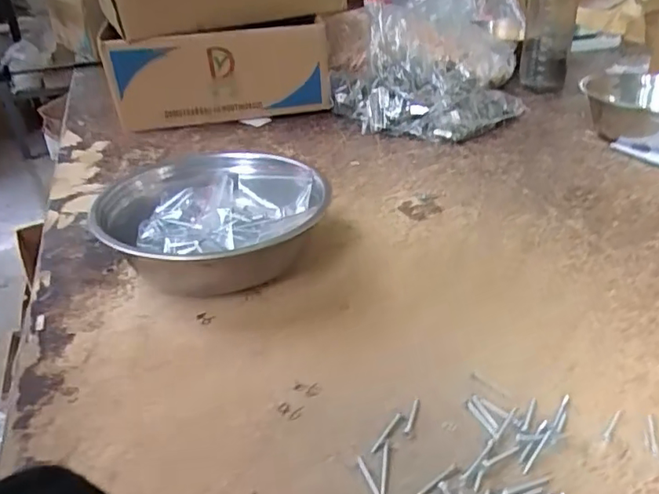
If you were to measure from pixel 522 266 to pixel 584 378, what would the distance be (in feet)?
0.45

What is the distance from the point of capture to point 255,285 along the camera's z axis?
0.48 metres

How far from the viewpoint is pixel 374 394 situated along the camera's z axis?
1.229 feet

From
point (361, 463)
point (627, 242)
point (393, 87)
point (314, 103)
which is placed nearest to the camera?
point (361, 463)

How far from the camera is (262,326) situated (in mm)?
446

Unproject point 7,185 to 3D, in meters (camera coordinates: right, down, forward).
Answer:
(-1.322, -0.256, 2.379)

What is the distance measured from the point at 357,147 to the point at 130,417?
1.628 ft

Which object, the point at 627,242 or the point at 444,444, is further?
the point at 627,242

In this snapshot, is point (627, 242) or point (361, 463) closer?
point (361, 463)

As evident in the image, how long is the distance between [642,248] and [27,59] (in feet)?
8.30

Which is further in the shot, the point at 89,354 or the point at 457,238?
the point at 457,238

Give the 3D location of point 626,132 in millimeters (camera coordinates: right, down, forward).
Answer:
(410, -159, 731)

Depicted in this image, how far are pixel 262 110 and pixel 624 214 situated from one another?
53.6cm

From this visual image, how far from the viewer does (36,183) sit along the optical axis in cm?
235.0

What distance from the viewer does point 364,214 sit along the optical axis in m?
0.59

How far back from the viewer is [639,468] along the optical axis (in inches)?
12.62

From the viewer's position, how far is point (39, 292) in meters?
0.49

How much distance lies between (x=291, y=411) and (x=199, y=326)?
11.8cm

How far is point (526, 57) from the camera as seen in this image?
972 mm

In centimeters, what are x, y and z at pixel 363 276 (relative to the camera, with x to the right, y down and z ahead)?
(3.1, 2.6, 49.4)

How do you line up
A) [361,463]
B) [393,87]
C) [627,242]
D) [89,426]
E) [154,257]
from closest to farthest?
[361,463] → [89,426] → [154,257] → [627,242] → [393,87]

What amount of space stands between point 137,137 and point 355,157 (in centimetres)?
31.5

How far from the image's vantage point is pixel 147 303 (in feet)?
1.56
